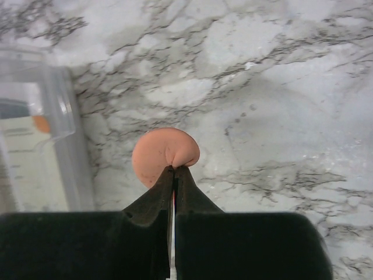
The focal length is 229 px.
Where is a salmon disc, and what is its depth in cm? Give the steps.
Pixel: (164, 153)
Endpoints: (132, 169), (191, 137)
Span in the image = √((191 − 132)² + (169 − 137)²) = 67 px
Actual span ≈ 4.6 cm
Depth = focal length × actual span / span in the image = 229 × 4.6 / 67 = 15.7 cm
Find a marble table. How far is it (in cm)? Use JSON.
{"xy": [280, 105], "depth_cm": 20.3}
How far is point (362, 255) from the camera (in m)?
0.206
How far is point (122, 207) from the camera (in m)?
0.301
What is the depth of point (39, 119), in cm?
20.3
